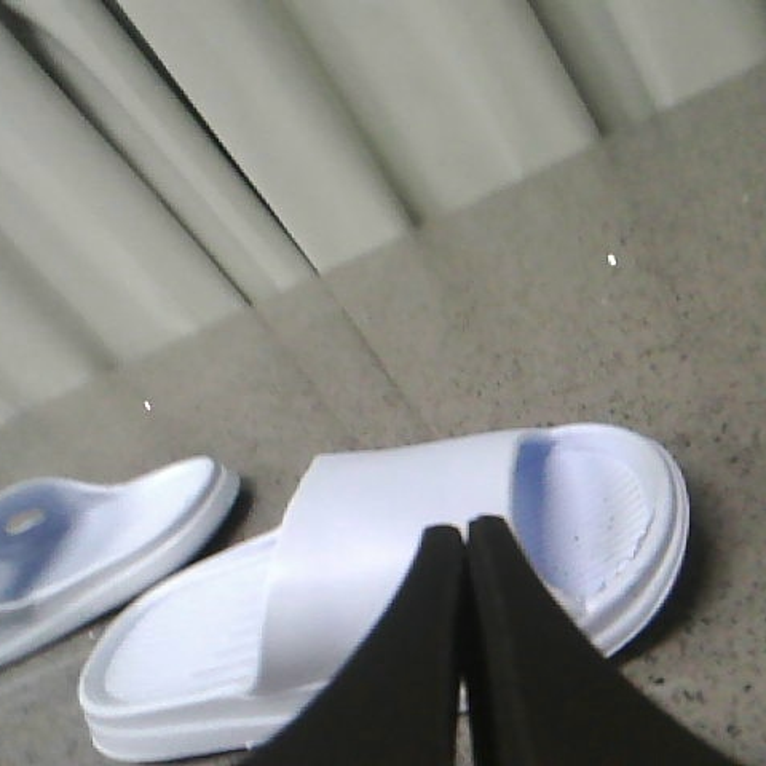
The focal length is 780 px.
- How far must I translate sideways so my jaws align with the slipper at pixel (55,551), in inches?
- 8.3 inches left
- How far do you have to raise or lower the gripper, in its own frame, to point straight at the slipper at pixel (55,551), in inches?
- 6.4 inches down
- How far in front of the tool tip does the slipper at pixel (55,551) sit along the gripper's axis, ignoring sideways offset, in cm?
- about 25.4 centimeters
